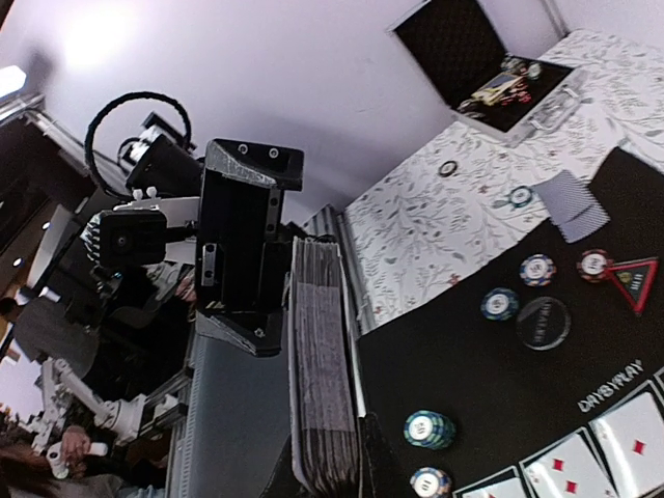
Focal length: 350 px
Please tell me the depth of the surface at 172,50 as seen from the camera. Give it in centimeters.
59.2 cm

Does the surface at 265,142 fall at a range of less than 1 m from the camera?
Yes

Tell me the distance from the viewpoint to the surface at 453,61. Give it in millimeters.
618 mm

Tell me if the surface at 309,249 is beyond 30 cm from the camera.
No

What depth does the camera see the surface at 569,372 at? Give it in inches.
11.2 in

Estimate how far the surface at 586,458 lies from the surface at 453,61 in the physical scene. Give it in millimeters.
688 mm

